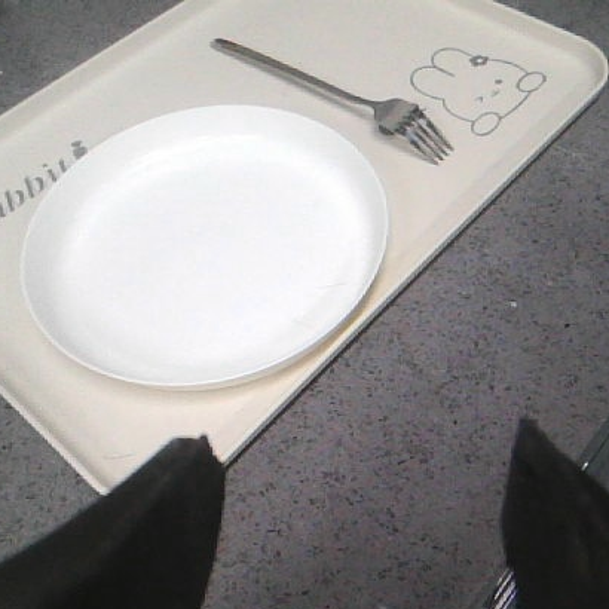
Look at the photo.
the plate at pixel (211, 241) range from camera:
38.6 cm
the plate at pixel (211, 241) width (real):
18.4 cm
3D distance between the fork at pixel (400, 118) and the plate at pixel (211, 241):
13.1 cm
